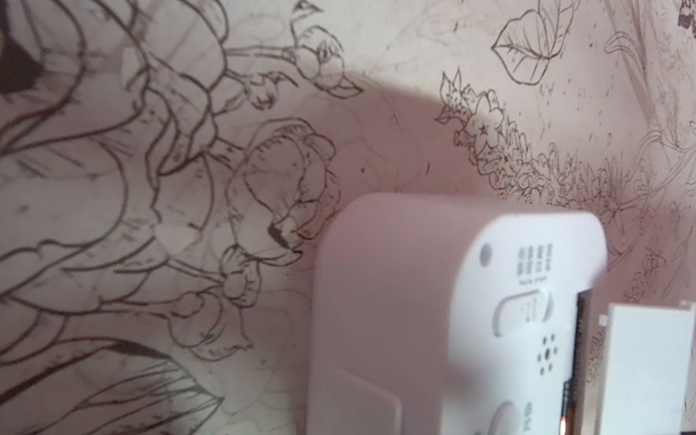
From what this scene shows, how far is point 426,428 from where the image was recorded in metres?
0.09

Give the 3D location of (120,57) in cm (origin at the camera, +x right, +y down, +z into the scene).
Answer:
(-3.9, -2.7, 9.5)

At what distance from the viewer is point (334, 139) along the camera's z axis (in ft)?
0.41

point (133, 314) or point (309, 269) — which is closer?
point (133, 314)

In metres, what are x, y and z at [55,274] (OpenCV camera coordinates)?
(-0.049, 0.009, 0.092)

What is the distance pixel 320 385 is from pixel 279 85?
0.214ft

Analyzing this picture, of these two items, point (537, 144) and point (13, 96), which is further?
point (537, 144)

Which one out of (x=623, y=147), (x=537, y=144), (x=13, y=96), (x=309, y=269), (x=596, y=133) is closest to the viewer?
(x=13, y=96)

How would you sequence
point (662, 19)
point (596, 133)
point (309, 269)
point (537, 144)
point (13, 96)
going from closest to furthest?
point (13, 96) < point (309, 269) < point (537, 144) < point (596, 133) < point (662, 19)

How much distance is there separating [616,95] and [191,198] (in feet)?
0.73

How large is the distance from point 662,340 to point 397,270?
84 mm

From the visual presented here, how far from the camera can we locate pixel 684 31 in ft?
0.99

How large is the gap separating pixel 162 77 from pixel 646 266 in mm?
308

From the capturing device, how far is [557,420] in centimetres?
12.0

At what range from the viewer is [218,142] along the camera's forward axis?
10.8 cm

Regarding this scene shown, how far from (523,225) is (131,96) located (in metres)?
0.08

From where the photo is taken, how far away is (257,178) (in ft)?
0.37

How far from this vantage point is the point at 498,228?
95mm

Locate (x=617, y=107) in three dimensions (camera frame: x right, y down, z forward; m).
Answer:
(0.143, -0.055, 0.240)

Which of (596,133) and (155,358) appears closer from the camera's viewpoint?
(155,358)

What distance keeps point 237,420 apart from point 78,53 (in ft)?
0.25

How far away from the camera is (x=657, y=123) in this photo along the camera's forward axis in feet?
0.92

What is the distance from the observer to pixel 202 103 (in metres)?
0.10
